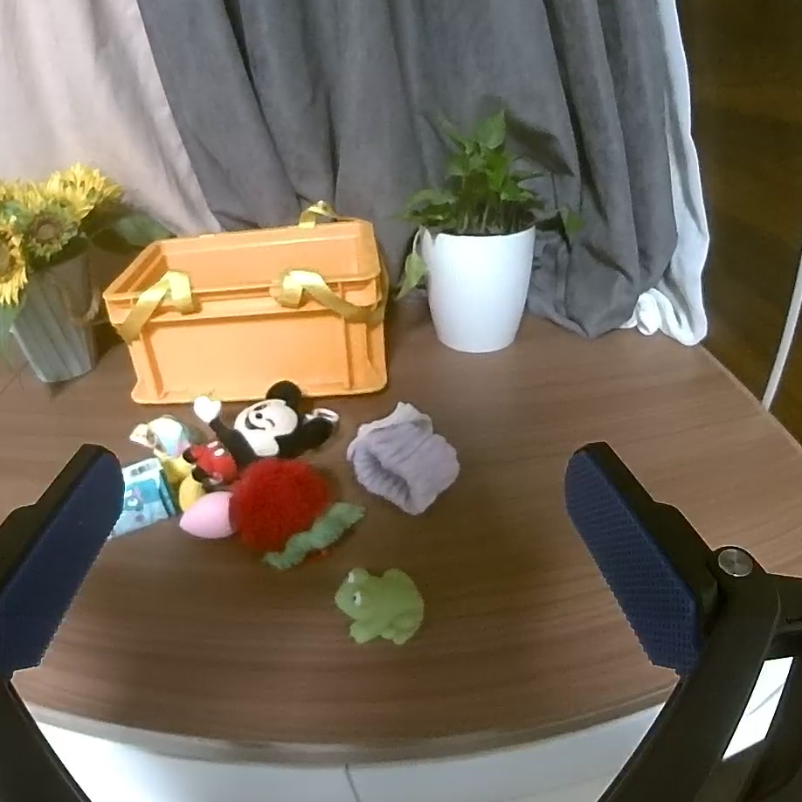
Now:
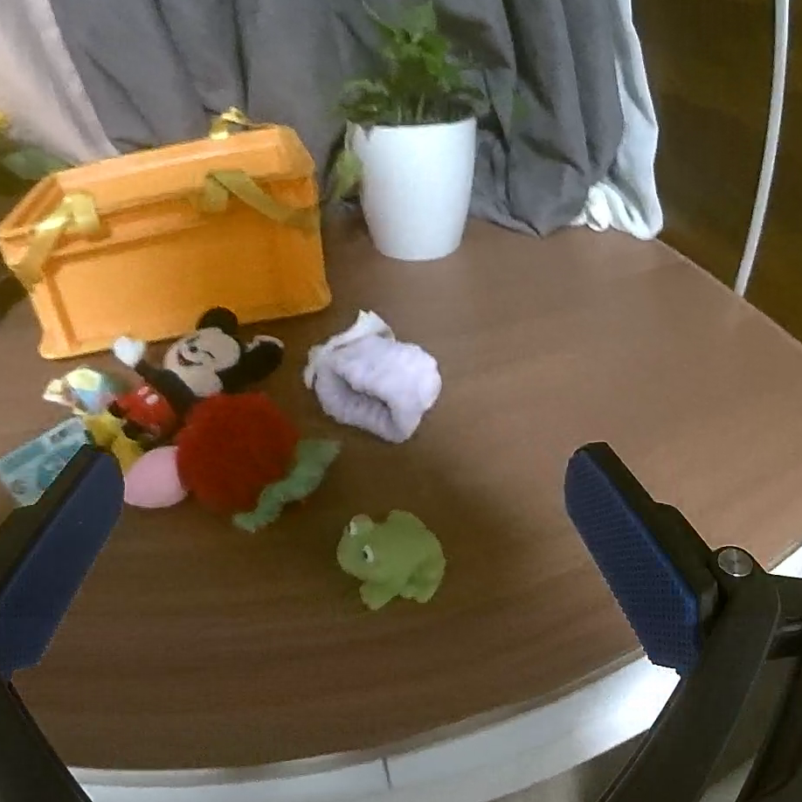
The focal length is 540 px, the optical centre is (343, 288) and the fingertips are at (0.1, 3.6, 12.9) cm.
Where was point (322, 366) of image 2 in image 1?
[361, 444]
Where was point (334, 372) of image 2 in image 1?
[368, 451]
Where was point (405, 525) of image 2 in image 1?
[398, 581]
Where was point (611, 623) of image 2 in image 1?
[566, 683]
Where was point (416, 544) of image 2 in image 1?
[402, 597]
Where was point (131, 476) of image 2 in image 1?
[191, 511]
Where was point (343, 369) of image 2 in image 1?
[376, 450]
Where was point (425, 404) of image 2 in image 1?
[441, 486]
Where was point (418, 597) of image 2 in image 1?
[395, 639]
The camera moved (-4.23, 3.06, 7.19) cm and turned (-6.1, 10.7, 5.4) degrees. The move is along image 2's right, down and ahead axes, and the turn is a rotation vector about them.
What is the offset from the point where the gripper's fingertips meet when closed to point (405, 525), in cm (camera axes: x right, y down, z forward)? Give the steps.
Match in image 1: (398, 581)
Lens distortion: too large to triangulate
Estimated depth ≈ 27.3 cm
Right of the camera ≈ 3.4 cm
Down from the camera ≈ 12.9 cm
Offset = (right, down, depth) − fingertips = (3.4, 12.9, 27.3) − (0.1, 3.6, 12.9) = (3.3, 9.3, 14.4) cm
Between the fingers? no
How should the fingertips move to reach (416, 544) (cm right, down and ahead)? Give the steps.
Match in image 1: (402, 597)
Lens distortion: too large to triangulate
Estimated depth ≈ 25.9 cm
Right of the camera ≈ 3.8 cm
Down from the camera ≈ 13.5 cm
Offset = (right, down, depth) − fingertips = (3.8, 13.5, 25.9) − (0.1, 3.6, 12.9) = (3.7, 9.9, 13.0) cm
Between the fingers? no
